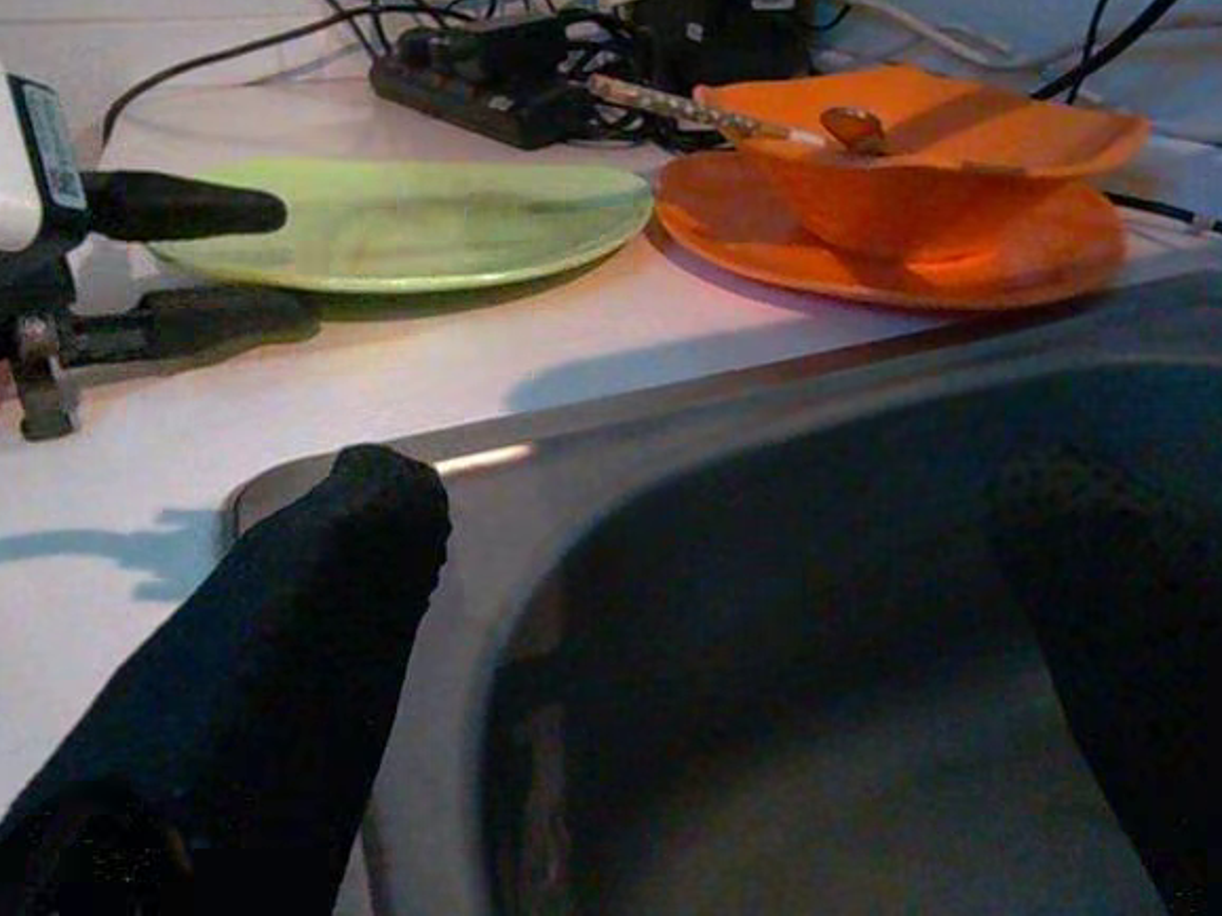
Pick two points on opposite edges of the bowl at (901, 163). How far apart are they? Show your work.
True span: about 14.4 cm
Opposite edges: (756, 163), (1121, 163)
Apparent span = 1121 - 756 = 365 px
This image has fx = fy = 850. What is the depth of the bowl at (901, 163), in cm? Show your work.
Depth = focal length * true span / apparent span = 850 * 14.4 / 365 = 33.5 cm
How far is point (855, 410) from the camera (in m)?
0.29
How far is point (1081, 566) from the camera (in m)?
0.09
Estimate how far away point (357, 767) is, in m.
0.07
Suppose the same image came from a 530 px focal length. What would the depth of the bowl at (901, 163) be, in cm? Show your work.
Depth = focal length * true span / apparent span = 530 * 14.4 / 365 = 20.9 cm
